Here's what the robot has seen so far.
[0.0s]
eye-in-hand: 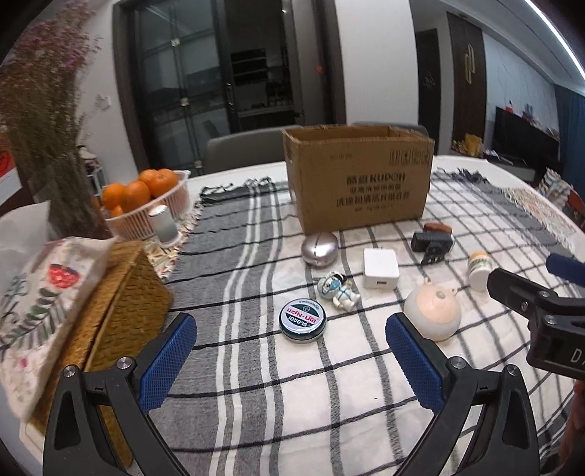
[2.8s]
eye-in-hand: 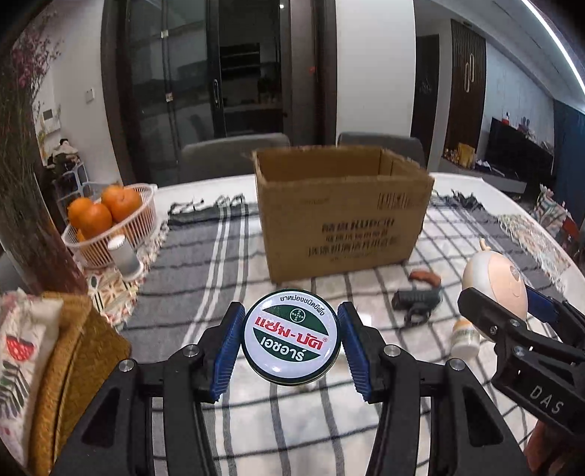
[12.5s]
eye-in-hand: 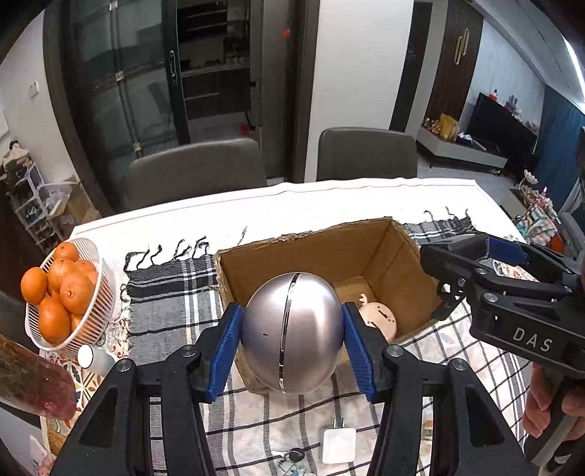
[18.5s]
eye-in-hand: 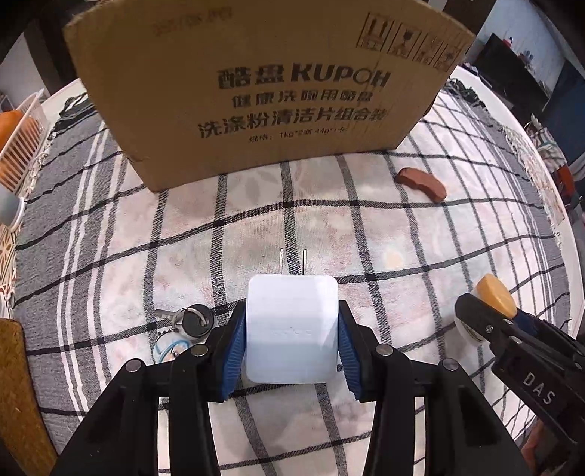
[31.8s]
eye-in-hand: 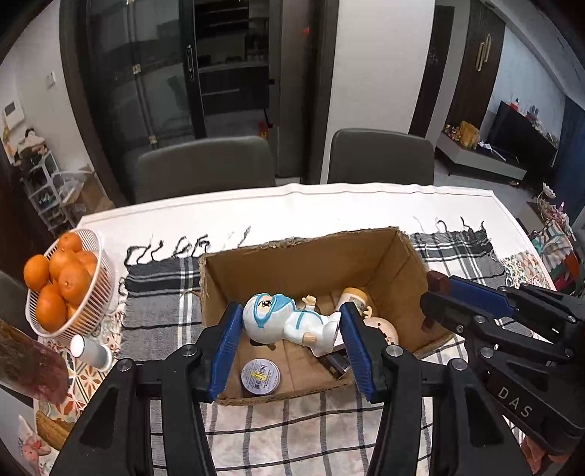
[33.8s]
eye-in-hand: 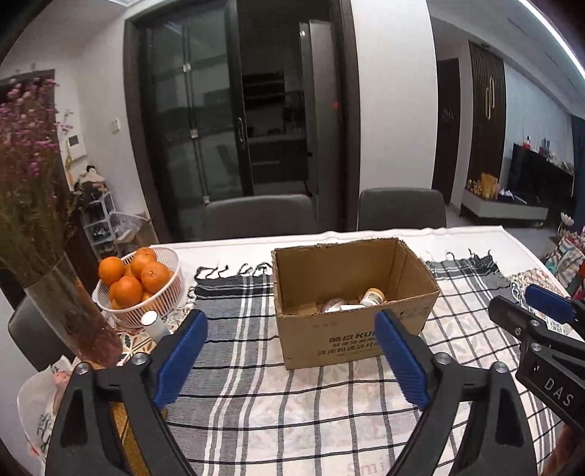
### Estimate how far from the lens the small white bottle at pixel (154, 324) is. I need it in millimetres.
348 millimetres

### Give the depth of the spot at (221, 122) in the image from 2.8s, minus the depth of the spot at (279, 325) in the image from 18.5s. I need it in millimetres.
1236 millimetres

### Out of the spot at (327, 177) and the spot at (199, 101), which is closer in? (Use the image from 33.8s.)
the spot at (199, 101)

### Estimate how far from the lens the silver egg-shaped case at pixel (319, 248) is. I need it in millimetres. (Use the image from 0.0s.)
303 millimetres

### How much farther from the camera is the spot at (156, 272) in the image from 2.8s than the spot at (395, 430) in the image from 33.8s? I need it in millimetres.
113 millimetres

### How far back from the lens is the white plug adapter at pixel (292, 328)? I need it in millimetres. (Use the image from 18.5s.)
101 millimetres

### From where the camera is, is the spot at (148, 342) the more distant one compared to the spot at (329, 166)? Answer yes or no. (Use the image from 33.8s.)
no

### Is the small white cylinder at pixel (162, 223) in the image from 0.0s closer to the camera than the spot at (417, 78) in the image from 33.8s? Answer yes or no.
yes

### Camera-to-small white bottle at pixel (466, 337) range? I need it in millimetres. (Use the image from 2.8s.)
191 millimetres

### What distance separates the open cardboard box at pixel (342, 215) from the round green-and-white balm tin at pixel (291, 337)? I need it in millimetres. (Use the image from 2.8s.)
191 millimetres

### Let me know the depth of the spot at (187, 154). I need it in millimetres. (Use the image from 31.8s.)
489 millimetres

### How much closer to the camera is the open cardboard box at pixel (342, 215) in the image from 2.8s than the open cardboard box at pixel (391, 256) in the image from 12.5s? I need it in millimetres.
44 millimetres

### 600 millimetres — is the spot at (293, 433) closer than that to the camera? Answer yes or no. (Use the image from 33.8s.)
yes

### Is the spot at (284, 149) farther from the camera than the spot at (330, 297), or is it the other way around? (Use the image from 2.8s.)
the spot at (284, 149)

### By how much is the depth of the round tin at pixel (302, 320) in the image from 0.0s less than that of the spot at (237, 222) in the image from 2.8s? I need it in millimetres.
230 millimetres

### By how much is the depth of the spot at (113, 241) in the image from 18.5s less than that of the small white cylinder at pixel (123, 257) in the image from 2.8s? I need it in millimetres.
165 millimetres

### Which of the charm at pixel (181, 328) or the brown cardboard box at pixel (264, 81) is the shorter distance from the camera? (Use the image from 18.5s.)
the brown cardboard box

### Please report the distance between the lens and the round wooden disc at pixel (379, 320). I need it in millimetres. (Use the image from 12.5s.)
297 millimetres

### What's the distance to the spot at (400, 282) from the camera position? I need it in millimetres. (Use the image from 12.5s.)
296 millimetres

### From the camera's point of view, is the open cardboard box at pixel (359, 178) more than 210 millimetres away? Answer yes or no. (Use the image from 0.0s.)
yes

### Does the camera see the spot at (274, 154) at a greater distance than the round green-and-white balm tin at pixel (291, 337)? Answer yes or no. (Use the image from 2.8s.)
yes

